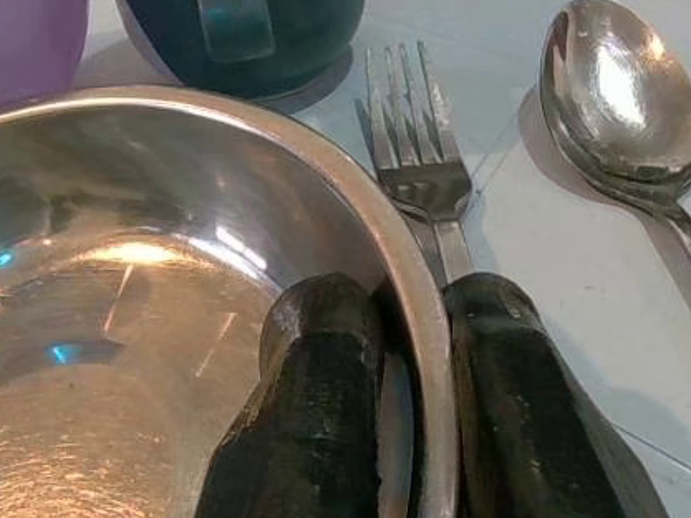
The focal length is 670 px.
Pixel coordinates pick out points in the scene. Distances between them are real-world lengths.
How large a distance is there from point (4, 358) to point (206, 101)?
0.07m

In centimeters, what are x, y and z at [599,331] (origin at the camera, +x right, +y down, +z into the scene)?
(4.9, 1.4, 13.1)

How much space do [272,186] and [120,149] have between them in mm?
37

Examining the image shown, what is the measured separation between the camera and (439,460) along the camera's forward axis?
0.07m

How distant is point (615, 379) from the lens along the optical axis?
12.3cm

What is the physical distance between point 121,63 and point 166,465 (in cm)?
15.7

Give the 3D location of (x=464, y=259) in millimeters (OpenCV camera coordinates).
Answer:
(25, 0, 145)

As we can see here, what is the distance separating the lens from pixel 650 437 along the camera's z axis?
114 millimetres

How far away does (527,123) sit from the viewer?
7.24 inches

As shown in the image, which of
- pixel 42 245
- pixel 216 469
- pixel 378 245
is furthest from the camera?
pixel 42 245

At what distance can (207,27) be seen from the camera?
141mm

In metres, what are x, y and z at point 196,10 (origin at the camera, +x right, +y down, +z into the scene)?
(-0.036, -0.059, 0.161)

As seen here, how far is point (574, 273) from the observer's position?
14.3cm

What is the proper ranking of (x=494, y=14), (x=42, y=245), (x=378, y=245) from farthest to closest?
(x=494, y=14) > (x=42, y=245) > (x=378, y=245)

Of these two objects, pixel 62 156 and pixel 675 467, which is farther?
pixel 62 156

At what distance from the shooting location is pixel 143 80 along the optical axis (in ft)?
0.72

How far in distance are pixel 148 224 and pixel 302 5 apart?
6.7 cm

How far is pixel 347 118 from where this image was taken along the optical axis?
19.0 centimetres

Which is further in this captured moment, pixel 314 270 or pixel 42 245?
pixel 42 245

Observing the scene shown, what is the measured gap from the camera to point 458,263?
144mm

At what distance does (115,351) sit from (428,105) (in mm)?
101

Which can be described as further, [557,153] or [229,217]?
[557,153]

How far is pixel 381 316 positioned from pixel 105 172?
79mm
